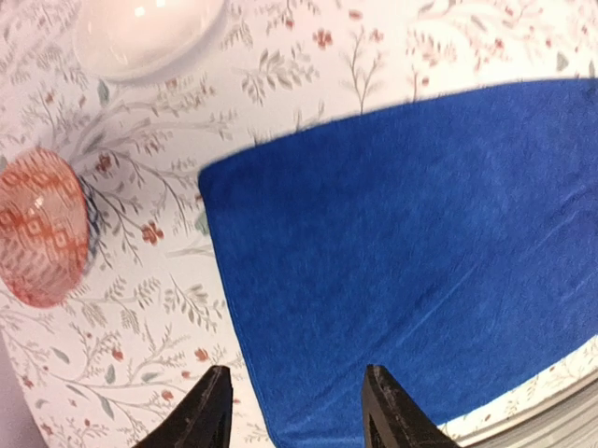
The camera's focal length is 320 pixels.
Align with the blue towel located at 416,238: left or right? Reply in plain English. Right, that's it.
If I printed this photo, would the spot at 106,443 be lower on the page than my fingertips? Yes.
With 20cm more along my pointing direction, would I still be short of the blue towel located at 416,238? no
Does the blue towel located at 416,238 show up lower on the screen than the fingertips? No.
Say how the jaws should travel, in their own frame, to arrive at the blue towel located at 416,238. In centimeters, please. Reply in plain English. Go 9.0cm right, 2.4cm down and 13.9cm forward.
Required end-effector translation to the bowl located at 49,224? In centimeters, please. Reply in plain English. Move 17.3cm left, 0.8cm up and 9.5cm forward.
